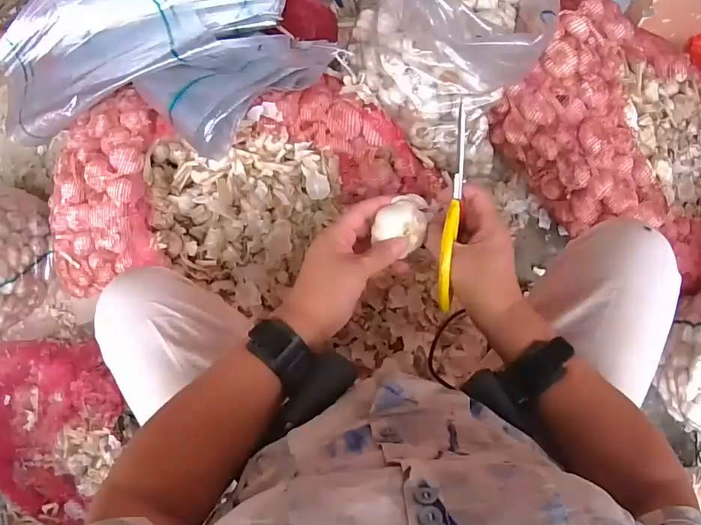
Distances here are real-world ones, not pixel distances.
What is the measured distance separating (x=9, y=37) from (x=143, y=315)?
34.56 inches

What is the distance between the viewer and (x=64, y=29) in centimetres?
77.8

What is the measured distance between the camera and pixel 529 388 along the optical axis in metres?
0.36

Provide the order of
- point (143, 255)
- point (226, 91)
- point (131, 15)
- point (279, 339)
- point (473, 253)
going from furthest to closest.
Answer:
point (131, 15)
point (143, 255)
point (226, 91)
point (473, 253)
point (279, 339)

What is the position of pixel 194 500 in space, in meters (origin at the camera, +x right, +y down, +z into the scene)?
(-0.113, 0.173, 0.293)

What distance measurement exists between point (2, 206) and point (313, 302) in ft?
2.55

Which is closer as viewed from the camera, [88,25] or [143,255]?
[143,255]

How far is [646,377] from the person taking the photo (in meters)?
0.40

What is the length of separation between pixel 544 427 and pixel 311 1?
3.048ft

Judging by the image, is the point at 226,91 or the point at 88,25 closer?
the point at 226,91

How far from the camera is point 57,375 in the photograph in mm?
776

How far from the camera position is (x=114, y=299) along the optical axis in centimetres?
44.9

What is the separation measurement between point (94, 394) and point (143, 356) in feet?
1.66

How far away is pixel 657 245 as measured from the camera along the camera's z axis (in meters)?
0.39

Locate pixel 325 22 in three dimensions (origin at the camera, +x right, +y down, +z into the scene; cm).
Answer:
(-4.3, -53.6, 92.6)

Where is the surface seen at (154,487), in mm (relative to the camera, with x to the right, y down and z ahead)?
(-142, 162, 285)

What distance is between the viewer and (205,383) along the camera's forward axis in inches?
13.30

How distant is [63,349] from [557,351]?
1.00 metres

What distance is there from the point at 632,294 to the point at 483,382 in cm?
17.5

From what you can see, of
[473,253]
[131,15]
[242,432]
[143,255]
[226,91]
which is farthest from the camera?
[131,15]

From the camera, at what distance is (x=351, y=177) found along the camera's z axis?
2.573ft

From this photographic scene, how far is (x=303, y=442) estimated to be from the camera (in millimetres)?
322
